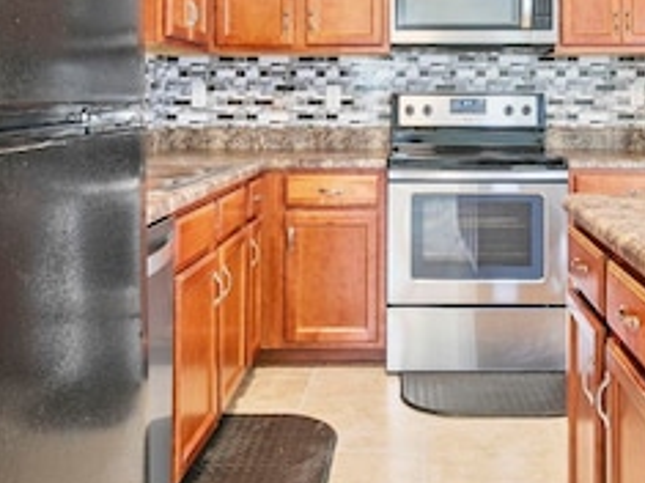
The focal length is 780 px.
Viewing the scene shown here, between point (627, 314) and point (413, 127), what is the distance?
94.0 inches

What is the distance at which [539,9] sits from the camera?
3.26 metres

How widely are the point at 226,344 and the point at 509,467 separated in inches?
40.7

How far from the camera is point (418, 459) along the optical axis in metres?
2.61

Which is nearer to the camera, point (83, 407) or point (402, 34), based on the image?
point (83, 407)

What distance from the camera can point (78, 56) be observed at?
1003mm

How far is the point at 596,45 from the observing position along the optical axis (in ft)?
11.0

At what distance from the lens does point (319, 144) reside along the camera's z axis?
12.7 ft

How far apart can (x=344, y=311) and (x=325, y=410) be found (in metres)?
0.51

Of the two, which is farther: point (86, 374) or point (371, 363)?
point (371, 363)

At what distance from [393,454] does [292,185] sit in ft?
4.00

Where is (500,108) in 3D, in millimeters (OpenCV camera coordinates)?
(862, -638, 3601)

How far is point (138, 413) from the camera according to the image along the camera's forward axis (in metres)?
1.30

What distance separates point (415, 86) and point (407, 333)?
4.01 ft

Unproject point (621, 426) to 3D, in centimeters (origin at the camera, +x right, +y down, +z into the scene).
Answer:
(57, 34, 147)

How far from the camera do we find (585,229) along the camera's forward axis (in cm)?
168

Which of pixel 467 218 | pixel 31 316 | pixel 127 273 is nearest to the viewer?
pixel 31 316

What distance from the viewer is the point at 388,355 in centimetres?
338

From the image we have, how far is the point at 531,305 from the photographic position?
3236mm

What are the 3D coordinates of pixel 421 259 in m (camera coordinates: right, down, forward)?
(0.43, 0.06, 3.30)

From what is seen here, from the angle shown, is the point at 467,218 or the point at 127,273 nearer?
the point at 127,273

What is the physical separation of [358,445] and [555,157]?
4.59ft

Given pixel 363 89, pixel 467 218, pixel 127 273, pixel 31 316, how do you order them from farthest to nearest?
pixel 363 89 → pixel 467 218 → pixel 127 273 → pixel 31 316
